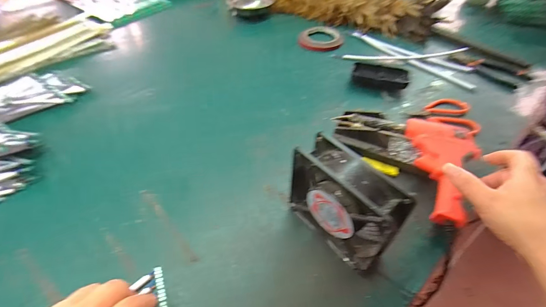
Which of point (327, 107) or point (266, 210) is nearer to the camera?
point (266, 210)

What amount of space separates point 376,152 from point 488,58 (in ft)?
1.41

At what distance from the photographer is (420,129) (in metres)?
0.42

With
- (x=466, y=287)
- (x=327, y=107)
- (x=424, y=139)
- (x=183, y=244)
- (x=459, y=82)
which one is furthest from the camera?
(x=466, y=287)

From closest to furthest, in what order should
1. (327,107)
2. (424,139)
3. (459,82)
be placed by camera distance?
(424,139)
(327,107)
(459,82)

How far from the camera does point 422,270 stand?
1.063 ft

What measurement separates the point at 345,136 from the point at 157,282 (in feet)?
1.05

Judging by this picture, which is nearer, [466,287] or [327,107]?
[327,107]

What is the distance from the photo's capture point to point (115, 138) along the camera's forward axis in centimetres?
46.4

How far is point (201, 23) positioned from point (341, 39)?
1.287 feet

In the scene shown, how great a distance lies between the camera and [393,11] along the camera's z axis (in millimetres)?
720

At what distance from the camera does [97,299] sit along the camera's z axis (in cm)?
23.4

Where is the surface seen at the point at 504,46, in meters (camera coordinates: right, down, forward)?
(0.592, -0.274, 0.726)

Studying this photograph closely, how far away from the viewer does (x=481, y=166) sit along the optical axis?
1.283ft

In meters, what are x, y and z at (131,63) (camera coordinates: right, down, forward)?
(-0.324, -0.206, 0.641)

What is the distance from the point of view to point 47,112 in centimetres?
51.3

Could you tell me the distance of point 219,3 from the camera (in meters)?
0.88

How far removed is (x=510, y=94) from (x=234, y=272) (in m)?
0.62

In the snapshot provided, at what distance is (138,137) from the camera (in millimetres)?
462

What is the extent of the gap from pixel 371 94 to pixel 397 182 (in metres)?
0.21

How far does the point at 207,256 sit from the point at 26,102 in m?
0.46

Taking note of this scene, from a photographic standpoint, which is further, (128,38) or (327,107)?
(128,38)

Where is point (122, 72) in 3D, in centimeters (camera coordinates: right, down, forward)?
(-33.0, -17.7, 61.1)
